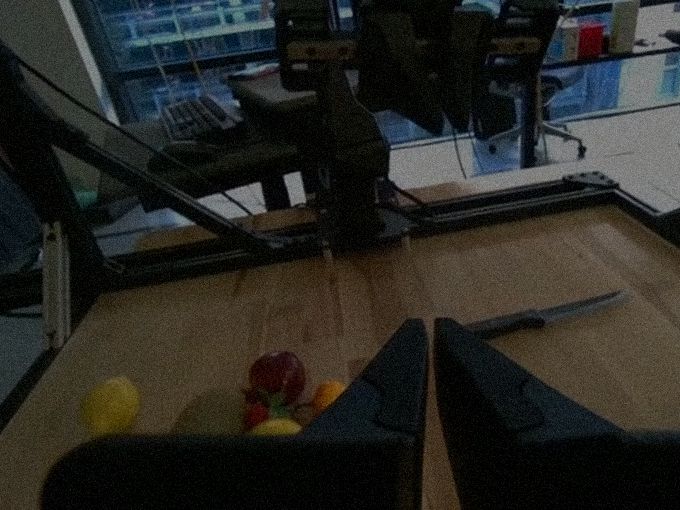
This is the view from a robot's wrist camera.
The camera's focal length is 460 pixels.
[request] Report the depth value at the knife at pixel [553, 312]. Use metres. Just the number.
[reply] 0.44
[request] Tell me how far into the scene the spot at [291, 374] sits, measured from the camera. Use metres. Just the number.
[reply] 0.39
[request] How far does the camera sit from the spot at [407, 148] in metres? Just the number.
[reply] 3.54
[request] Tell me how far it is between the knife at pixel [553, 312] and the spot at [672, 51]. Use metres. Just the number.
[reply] 2.20
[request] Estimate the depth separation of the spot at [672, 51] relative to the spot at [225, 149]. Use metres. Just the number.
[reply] 1.01
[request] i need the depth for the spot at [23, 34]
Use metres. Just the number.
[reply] 2.86
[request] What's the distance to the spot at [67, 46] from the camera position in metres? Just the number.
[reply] 2.92
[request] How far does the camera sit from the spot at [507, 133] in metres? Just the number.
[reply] 3.17
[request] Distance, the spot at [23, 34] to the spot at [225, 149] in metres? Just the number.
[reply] 2.75
